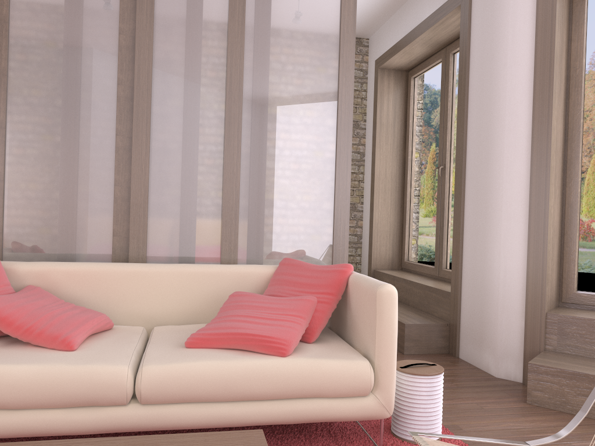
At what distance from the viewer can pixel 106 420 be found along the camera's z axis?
6.52ft

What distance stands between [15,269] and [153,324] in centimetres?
75

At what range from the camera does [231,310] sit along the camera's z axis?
249cm

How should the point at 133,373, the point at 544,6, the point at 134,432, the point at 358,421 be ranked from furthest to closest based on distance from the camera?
the point at 544,6 > the point at 358,421 > the point at 134,432 > the point at 133,373

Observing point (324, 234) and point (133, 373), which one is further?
point (324, 234)

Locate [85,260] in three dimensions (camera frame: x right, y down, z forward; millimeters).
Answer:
(-1255, 221, 3045)

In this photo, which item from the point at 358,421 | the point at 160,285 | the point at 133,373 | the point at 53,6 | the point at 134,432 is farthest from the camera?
the point at 53,6

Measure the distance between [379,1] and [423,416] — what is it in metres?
4.21

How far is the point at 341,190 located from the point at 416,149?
264 centimetres

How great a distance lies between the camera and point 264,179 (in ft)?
10.4

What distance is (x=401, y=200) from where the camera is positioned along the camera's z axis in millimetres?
5898

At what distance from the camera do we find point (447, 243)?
4879 mm

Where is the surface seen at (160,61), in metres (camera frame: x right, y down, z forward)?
(-0.82, -0.97, 3.07)

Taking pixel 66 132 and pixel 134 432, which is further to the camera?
pixel 66 132

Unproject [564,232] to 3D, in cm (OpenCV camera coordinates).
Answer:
(184, 6, 355)

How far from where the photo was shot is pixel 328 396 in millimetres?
2178

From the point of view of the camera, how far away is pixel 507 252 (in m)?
3.45

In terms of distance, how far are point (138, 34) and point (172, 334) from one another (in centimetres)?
176

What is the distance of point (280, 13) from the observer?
3167 millimetres

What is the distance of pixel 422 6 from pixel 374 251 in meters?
2.58

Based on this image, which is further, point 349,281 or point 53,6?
point 53,6

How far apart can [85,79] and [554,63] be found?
2.89 m

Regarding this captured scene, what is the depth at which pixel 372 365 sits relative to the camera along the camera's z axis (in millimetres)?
2267
